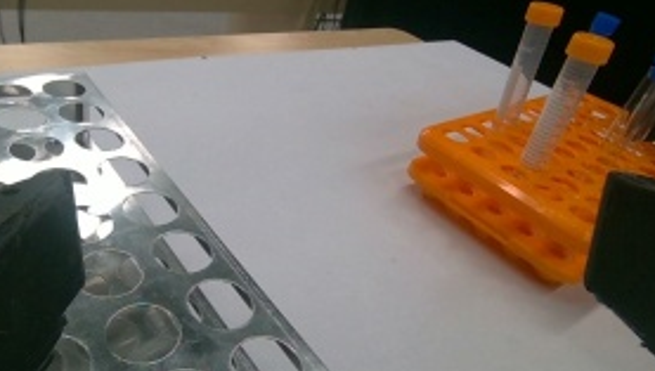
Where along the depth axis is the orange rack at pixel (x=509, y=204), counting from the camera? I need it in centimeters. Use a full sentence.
Relative to the camera, the orange rack at pixel (x=509, y=204) sits at a depth of 30.4 cm.
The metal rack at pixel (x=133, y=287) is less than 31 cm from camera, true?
Yes.
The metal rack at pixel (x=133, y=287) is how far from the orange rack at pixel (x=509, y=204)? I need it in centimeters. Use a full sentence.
The real-world distance between the orange rack at pixel (x=509, y=204) and the metal rack at pixel (x=133, y=287) is approximately 22.7 cm.
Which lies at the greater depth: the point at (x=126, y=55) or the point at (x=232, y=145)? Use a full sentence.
Of the point at (x=126, y=55) and the point at (x=232, y=145), the more remote from the camera is the point at (x=126, y=55).
